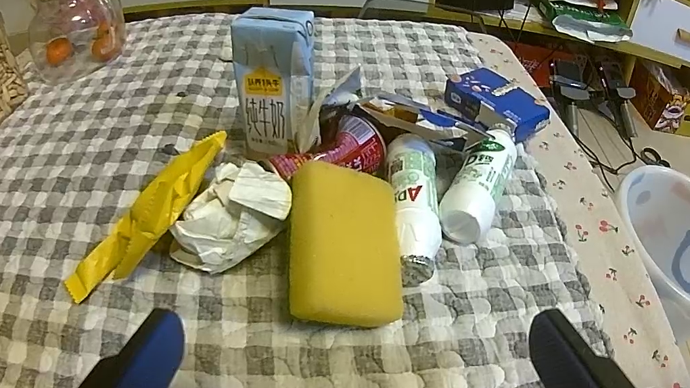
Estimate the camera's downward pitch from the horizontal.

45 deg.

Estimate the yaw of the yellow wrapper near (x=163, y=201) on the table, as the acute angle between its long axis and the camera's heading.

35 deg.

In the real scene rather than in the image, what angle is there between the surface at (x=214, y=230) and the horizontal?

59 deg.

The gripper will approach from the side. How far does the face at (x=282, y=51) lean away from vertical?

6 deg.

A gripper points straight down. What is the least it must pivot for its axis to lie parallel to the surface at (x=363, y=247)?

57 deg.

